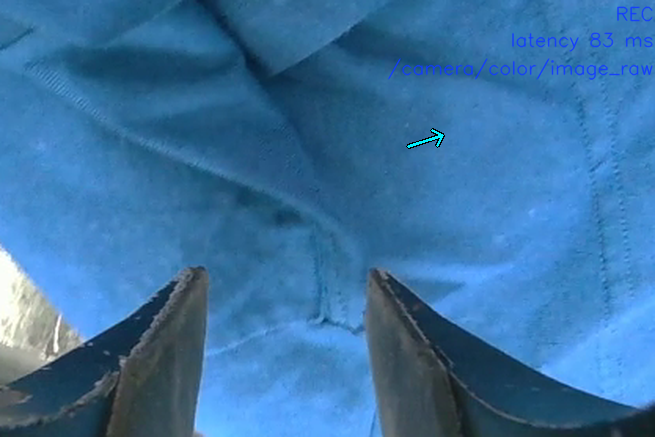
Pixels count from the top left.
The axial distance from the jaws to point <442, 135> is 0.035 m.
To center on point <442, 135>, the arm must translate right.
